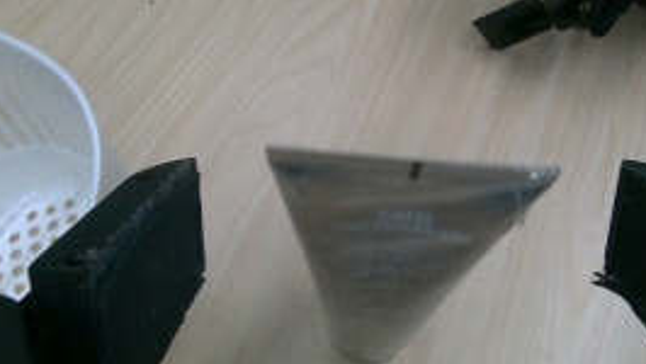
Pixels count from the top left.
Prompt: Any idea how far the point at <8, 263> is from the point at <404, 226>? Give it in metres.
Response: 0.205 metres

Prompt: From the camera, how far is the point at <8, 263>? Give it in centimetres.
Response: 24.8 centimetres

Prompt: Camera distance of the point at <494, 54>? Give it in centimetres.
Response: 31.1 centimetres

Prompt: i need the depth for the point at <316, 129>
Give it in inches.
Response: 11.2 inches

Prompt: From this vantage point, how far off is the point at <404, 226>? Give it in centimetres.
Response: 12.2 centimetres

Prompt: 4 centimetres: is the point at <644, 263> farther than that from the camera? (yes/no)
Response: yes

